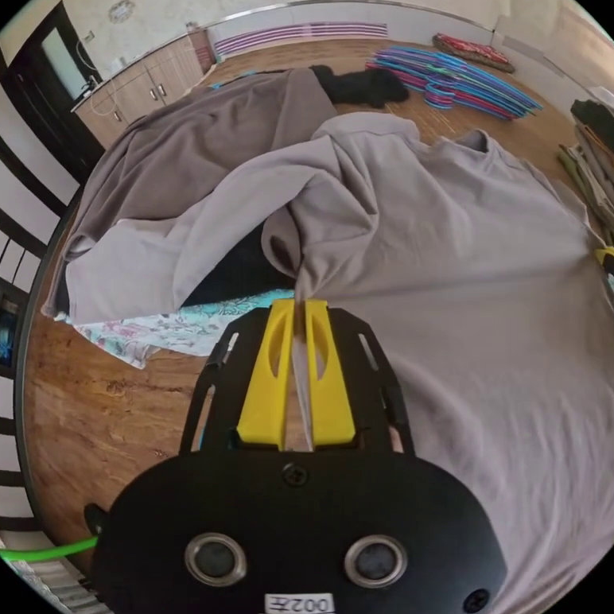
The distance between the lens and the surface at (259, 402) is 7 cm.
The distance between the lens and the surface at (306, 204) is 19 cm.
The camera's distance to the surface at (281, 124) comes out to 26 cm.
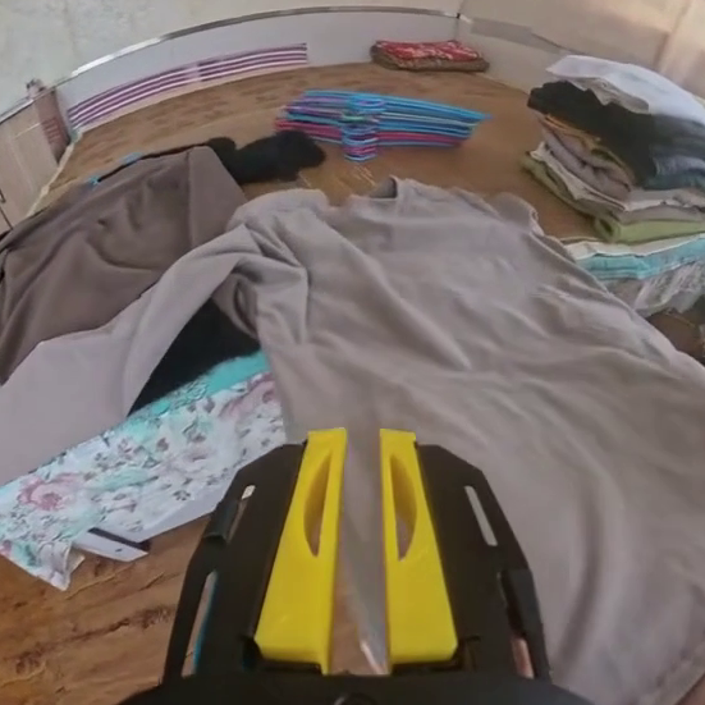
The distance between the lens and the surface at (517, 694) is 4 cm.
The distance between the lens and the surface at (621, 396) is 26 cm.
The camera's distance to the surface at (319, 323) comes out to 36 cm.
